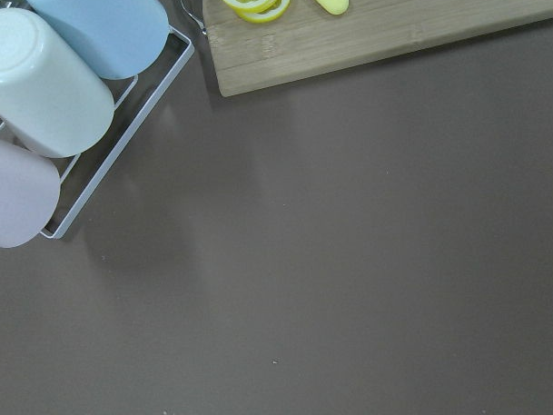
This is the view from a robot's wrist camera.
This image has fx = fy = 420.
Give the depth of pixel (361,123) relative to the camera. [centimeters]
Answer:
39.8 centimeters
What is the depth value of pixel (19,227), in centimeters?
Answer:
29.5 centimeters
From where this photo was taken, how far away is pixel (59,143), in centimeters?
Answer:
30.6 centimeters
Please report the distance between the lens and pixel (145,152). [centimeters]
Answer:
40.7 centimeters
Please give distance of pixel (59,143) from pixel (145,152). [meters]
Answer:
0.106 meters
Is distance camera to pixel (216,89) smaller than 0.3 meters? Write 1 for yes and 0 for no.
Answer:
0
